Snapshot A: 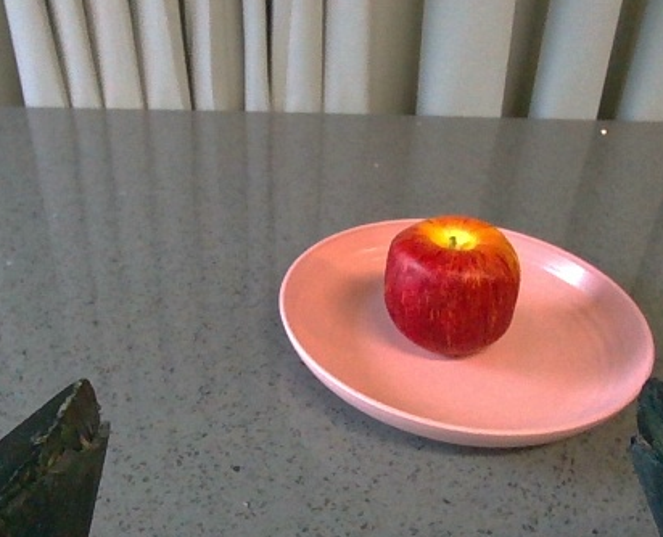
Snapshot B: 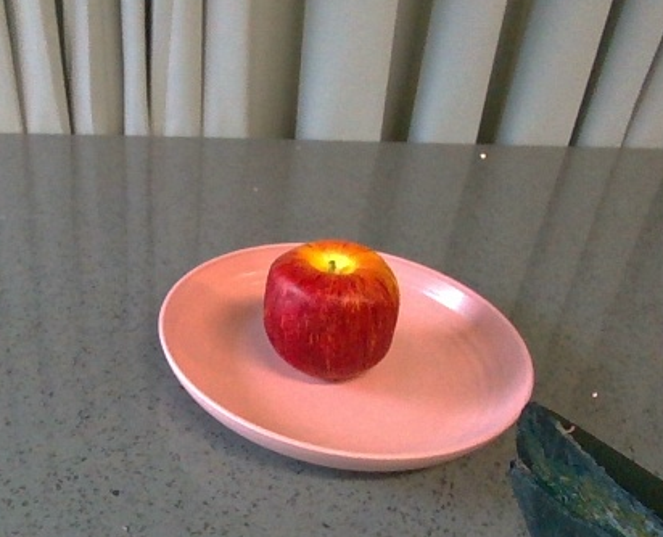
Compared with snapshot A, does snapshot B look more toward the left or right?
Right

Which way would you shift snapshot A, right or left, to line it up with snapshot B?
Left

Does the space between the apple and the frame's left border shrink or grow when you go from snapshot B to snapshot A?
Grow

